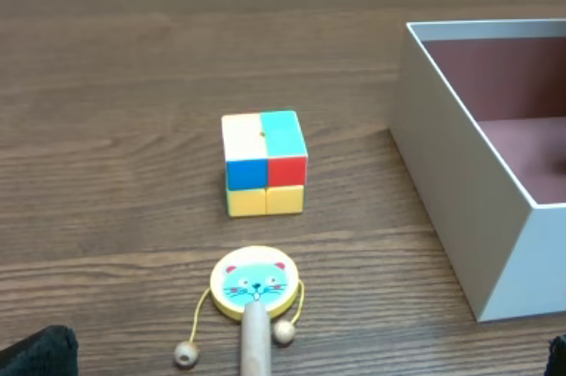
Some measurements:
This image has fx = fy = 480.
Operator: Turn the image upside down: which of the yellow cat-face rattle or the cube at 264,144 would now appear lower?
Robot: the cube
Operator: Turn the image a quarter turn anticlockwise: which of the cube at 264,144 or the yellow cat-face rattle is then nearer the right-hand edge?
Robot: the yellow cat-face rattle
